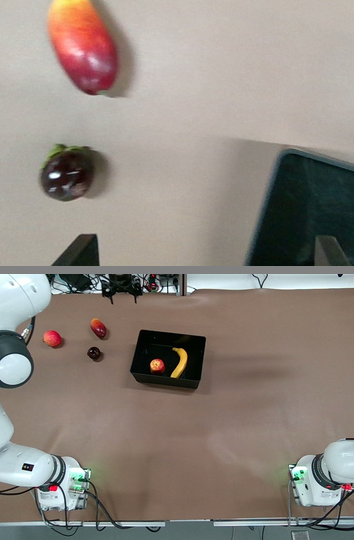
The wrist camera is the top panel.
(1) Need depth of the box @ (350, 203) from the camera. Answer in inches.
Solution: Around 16.7 inches.
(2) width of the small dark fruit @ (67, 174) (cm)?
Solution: Around 5.7 centimetres.
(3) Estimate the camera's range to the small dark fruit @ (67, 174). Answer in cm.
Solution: Around 41.6 centimetres.
